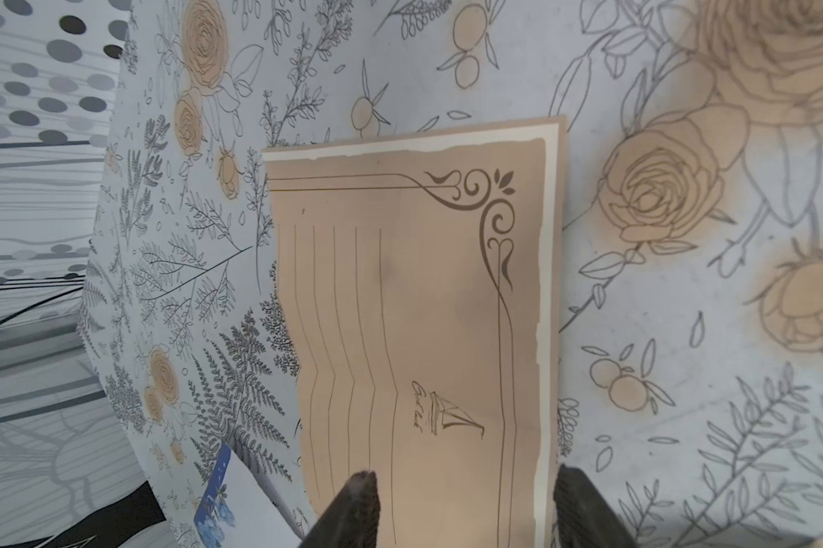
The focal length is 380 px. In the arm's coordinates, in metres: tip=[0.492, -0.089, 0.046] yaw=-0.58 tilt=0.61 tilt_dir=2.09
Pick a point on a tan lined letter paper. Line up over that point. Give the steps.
Tan lined letter paper: at (410, 311)
Spot straight below the gripper: (517, 417)
Offset right in the picture ≈ -0.042 m
Offset up in the picture ≈ 0.026 m
Picture right, in the arm's axes = (cos(yaw), sin(yaw)) = (cos(-0.58), sin(-0.58)) = (0.836, -0.548)
Picture up, in the arm's axes = (-sin(yaw), cos(yaw)) = (0.548, 0.836)
Move = offset right × picture right + offset up × picture up = -0.042 × (0.836, -0.548) + 0.026 × (0.548, 0.836) = (-0.021, 0.045) m
Goal = tip + move = (0.492, -0.089) + (-0.021, 0.045) = (0.471, -0.044) m
Length of the move = √((-0.021)² + 0.045²) = 0.050 m
Lined up before the move (within 0.02 m)? 0.050 ≥ 0.02, so no
